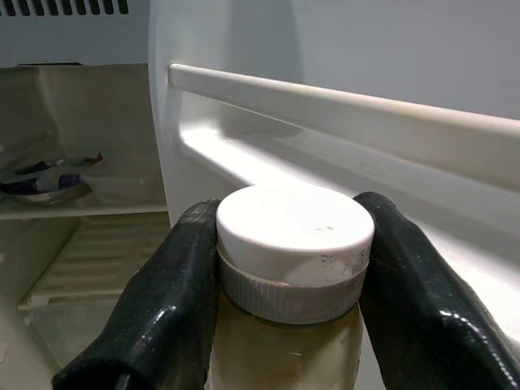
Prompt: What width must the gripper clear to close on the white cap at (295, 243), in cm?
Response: About 3.2 cm.

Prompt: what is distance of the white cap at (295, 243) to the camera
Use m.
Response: About 0.065 m.

